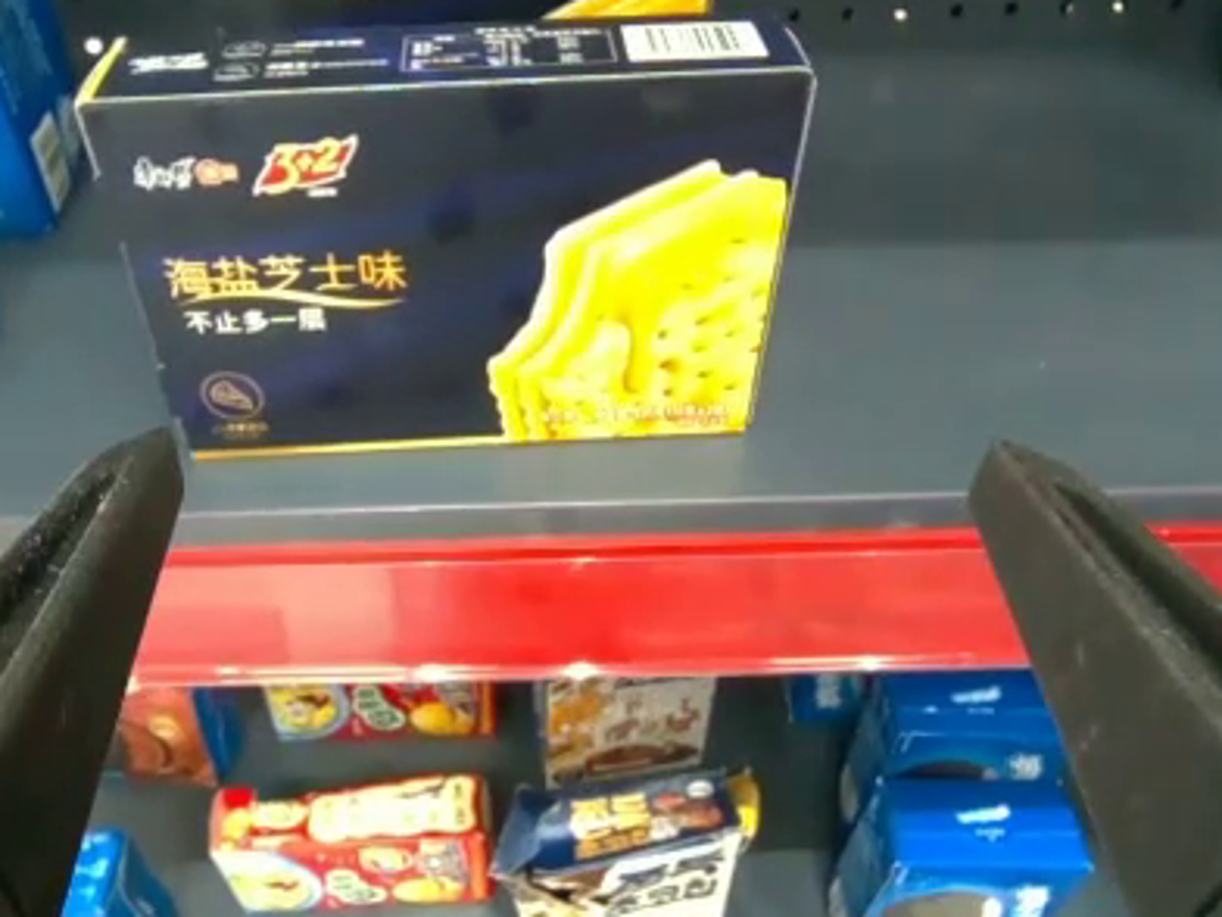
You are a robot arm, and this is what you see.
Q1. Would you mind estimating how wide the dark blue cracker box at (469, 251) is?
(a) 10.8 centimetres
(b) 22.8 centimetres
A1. a

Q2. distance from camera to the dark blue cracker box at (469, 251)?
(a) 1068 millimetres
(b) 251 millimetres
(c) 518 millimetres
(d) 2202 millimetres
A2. b

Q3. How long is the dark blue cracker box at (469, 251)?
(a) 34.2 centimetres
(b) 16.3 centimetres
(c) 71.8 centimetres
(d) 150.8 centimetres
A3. b

